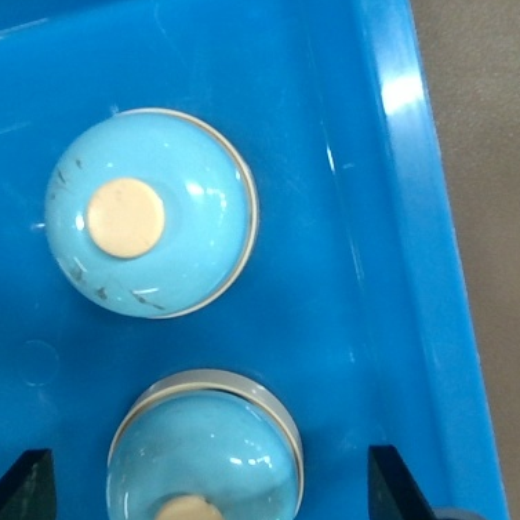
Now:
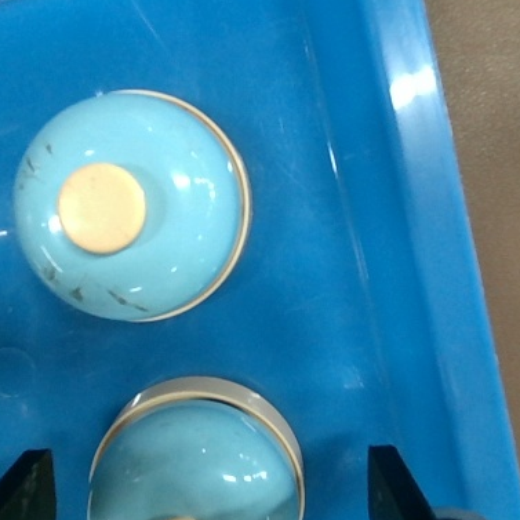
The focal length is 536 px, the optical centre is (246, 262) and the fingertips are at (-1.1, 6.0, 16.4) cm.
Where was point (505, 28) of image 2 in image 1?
[494, 53]
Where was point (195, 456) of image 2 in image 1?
[204, 440]
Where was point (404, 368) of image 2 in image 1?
[395, 364]
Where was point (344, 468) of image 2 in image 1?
[340, 453]
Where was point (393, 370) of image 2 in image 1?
[385, 365]
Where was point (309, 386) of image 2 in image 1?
[309, 379]
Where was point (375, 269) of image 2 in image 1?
[370, 271]
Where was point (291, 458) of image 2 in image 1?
[292, 444]
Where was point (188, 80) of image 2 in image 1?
[202, 98]
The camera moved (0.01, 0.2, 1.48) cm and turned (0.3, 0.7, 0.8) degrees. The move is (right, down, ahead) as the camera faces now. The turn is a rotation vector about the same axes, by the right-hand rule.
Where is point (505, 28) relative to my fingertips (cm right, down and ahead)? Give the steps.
In image 1: (494, 53)
Lens distortion: small
Corrected for the turn = (494, 53) rotated by (-0.3, -0.7, -0.8) degrees = (483, 54)
Shift in y = 54 - 28 = 26 px
Pixels from centre = 54 - 262 = -208 px
Depth = (focal length * move down - pixels from centre * move ahead) / shift = (536 * 0.2 - (-208) * 1.48) / 26 = (107.2 - (-307.84)) / 26 = 415.04 / 26 = 16.0 cm
Right of the camera = (x - centre x) * depth / focal length = (505 - 246) * 16.0 / 536 = 7.7 cm
Down from the camera = (y - centre y) * depth / focal length = (28 - 262) * 16.0 / 536 = -7.0 cm
Offset = (right, down, depth) - fingertips = (7.7, -7.0, 16.0) - (-1.1, 6.0, 16.4) = (8.8, -13.0, -0.4) cm
Between the fingers? no
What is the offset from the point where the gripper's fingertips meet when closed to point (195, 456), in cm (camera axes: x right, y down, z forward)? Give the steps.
In image 1: (204, 440)
Lens distortion: small
Corrected for the turn = (204, 440) rotated by (-0.3, -0.7, -0.8) degrees = (200, 444)
Shift in y = 444 - 456 = -12 px
Pixels from centre = 444 - 262 = 182 px
Depth = (focal length * move down - pixels from centre * move ahead) / shift = (536 * 0.2 - 182 * 1.48) / (-12) = (107.2 - 269.36) / (-12) = -162.16 / (-12) = 13.5 cm
Right of the camera = (x - centre x) * depth / focal length = (195 - 246) * 13.5 / 536 = -1.3 cm
Down from the camera = (y - centre y) * depth / focal length = (456 - 262) * 13.5 / 536 = 4.9 cm
Offset = (right, down, depth) - fingertips = (-1.3, 4.9, 13.5) - (-1.1, 6.0, 16.4) = (-0.2, -1.1, -2.9) cm
Between the fingers? maybe
